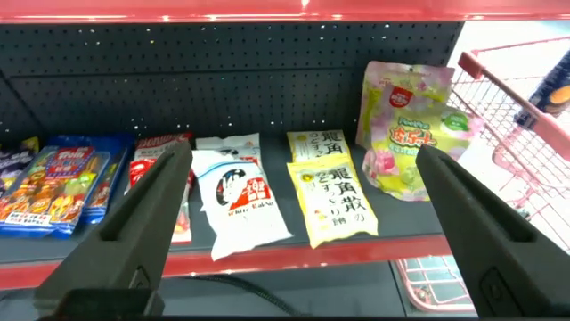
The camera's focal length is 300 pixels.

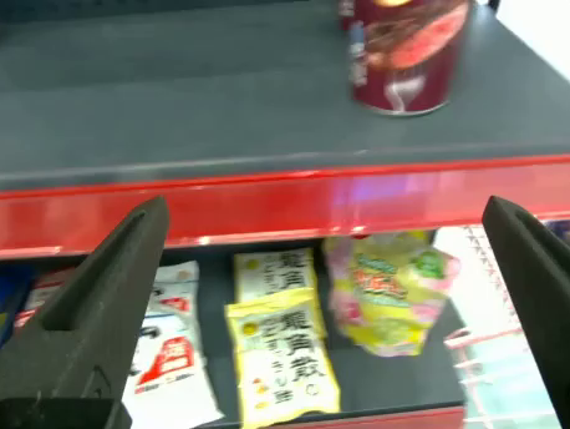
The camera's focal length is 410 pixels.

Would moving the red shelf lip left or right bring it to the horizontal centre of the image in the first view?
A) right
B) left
A)
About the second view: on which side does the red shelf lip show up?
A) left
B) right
B)
